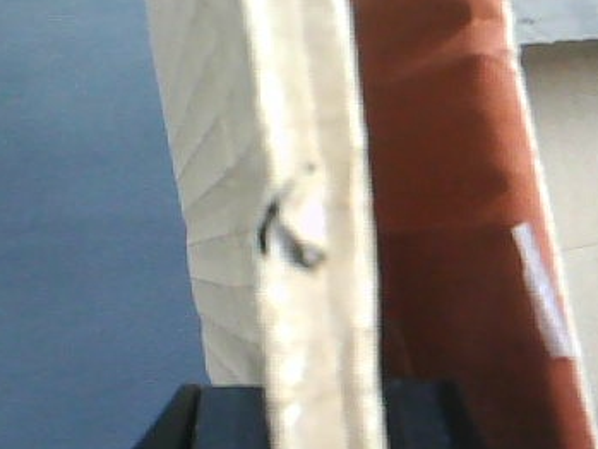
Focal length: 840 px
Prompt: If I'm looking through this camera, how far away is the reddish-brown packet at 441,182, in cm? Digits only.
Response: 12

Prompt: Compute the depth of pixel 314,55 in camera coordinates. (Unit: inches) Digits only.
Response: 3

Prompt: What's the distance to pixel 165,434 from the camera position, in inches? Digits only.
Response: 4

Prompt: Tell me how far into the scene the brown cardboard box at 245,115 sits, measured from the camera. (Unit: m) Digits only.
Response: 0.09

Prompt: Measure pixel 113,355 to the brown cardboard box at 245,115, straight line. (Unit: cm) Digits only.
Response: 50

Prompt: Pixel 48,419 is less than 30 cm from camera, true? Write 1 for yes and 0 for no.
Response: 0

